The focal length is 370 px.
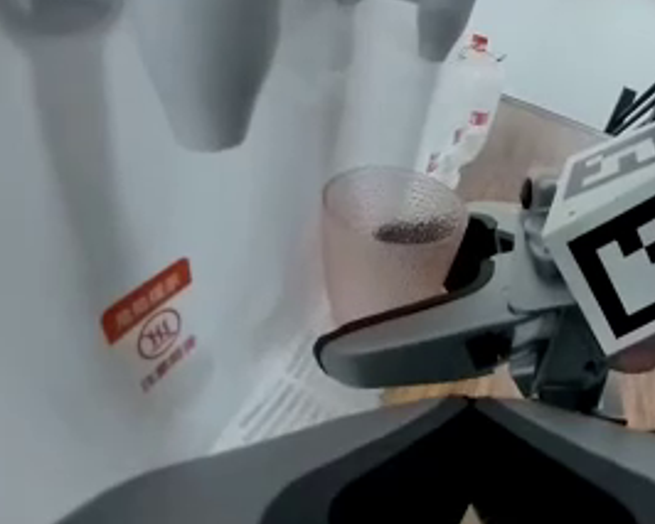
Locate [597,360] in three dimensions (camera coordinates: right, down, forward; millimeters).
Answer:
(120, 51, 140)

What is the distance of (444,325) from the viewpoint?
0.499 ft

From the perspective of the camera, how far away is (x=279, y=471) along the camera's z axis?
7.6 cm

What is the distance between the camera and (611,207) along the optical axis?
96 mm

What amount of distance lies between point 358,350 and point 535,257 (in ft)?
0.298

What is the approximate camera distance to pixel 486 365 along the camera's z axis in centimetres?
15.3

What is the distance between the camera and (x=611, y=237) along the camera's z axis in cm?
9.9

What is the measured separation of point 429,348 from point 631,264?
8.8 cm

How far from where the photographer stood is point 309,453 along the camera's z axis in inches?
3.23

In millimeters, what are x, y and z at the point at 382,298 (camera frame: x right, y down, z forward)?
(28, 20, 196)

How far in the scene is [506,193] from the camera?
4.950ft

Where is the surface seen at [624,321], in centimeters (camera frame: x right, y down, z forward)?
(10.7, 2.6, 10.8)

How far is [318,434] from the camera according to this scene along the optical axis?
91 mm

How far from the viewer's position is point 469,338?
14.8cm
